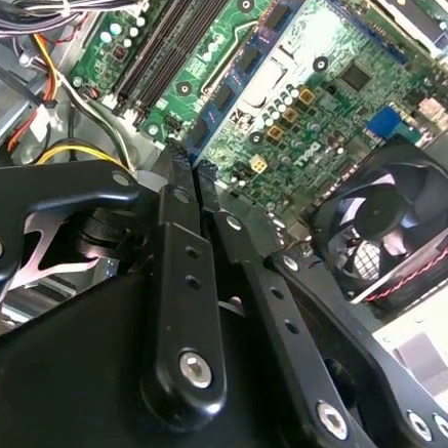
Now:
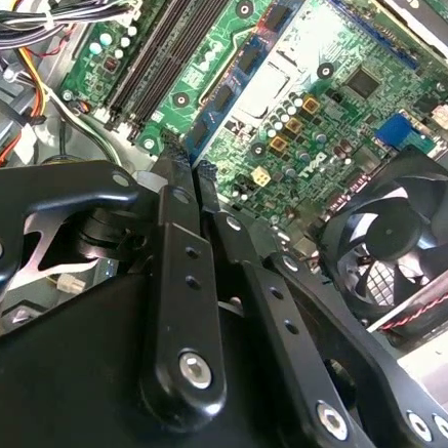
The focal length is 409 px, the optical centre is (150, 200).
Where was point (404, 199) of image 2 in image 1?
[391, 184]
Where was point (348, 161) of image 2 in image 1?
[340, 150]
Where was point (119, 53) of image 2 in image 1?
[127, 43]
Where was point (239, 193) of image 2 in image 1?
[237, 179]
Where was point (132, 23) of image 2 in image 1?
[141, 14]
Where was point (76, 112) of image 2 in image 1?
[85, 98]
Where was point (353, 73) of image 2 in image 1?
[346, 67]
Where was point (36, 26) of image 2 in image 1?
[53, 12]
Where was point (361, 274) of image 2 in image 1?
[349, 254]
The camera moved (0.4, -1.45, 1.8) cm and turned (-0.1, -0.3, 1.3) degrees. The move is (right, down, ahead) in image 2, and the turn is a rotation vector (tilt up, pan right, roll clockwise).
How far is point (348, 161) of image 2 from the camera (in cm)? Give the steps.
In image 1: (340, 150)
Lens distortion: small
Without the rotation = (340, 150) rotated by (0.1, 0.3, -1.3) degrees = (341, 145)
Parallax in y = 145 - 161 = -16 px
Pixels from centre = 145 - 200 = -55 px
Depth = (focal length * move down - pixels from centre * move ahead) / parallax = (409 * (-1.45) - (-55) * 1.8) / (-16) = (-593.05 - (-99)) / (-16) = -494.05 / (-16) = 30.9 cm
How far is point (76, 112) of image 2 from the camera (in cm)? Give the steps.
In image 1: (85, 98)
Lens distortion: small
Without the rotation = (85, 98) rotated by (0.1, 0.3, -1.3) degrees = (85, 99)
Parallax in y = 99 - 112 = -13 px
Pixels from centre = 99 - 200 = -101 px
Depth = (focal length * move down - pixels from centre * move ahead) / parallax = (409 * (-1.45) - (-101) * 1.8) / (-13) = (-593.05 - (-181.8)) / (-13) = -411.25 / (-13) = 31.6 cm
